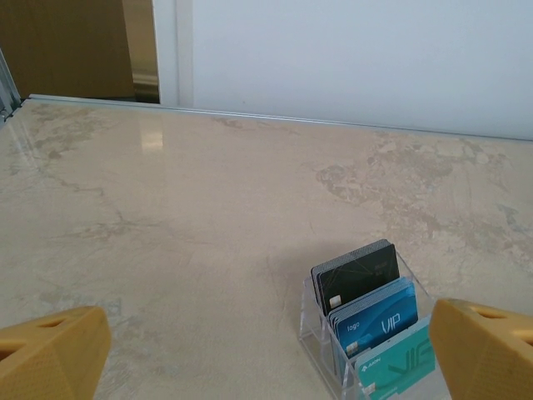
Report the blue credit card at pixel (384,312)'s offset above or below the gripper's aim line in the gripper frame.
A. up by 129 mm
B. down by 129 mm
B. down by 129 mm

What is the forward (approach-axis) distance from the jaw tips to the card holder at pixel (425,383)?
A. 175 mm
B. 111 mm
B. 111 mm

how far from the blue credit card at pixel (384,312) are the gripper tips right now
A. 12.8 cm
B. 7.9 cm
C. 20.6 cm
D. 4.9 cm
C. 20.6 cm

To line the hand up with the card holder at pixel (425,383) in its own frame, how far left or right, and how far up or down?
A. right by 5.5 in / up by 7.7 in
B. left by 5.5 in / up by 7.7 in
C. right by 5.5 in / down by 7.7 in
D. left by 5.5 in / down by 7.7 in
C. right by 5.5 in / down by 7.7 in

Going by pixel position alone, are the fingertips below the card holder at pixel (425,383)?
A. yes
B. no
B. no

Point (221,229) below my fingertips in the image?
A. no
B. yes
A. no

